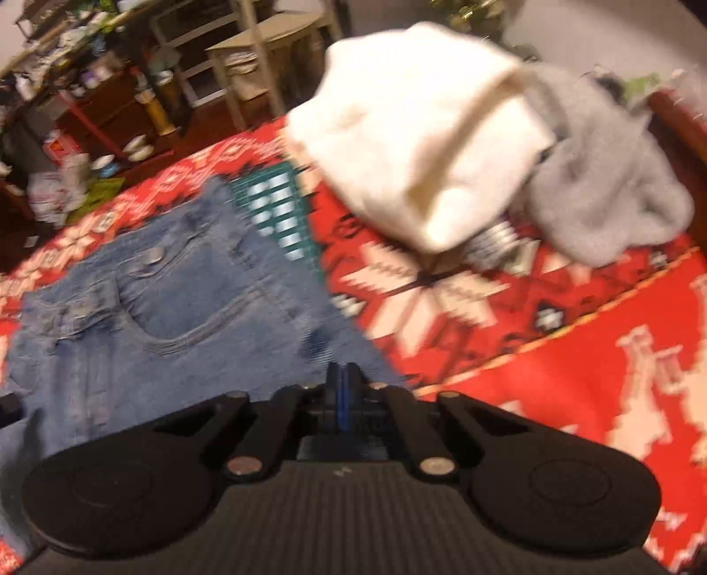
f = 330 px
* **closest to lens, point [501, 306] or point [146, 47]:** point [501, 306]
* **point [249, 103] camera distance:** 1390 mm
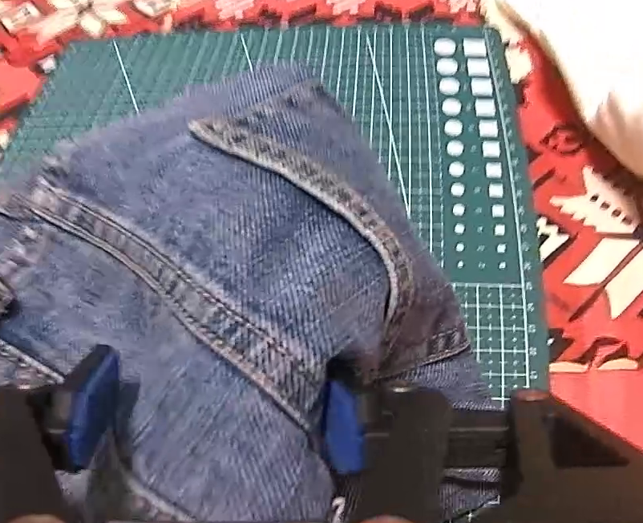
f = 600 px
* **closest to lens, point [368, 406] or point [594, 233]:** point [368, 406]
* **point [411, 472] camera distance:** 71 mm
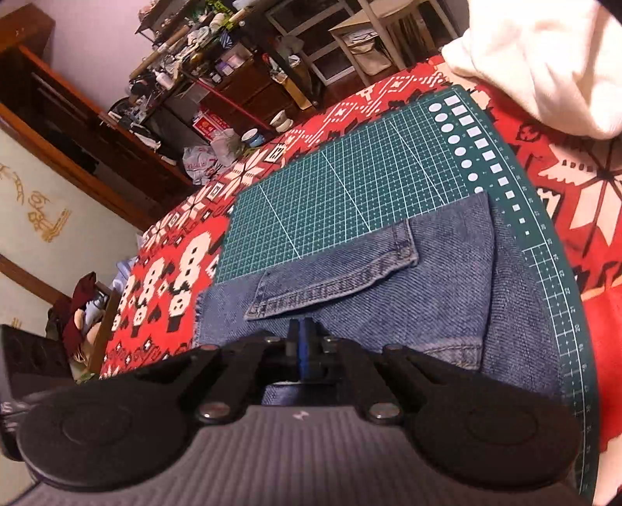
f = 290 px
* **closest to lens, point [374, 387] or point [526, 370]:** point [374, 387]
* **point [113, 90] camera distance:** 1785 mm
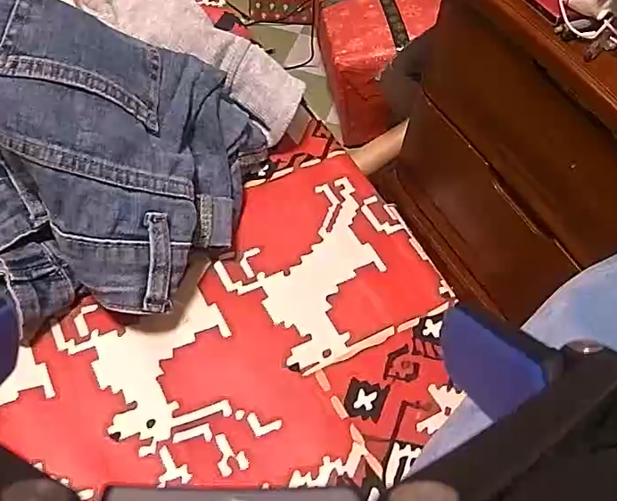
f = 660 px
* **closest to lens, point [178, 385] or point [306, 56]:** point [178, 385]
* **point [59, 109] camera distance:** 349 mm
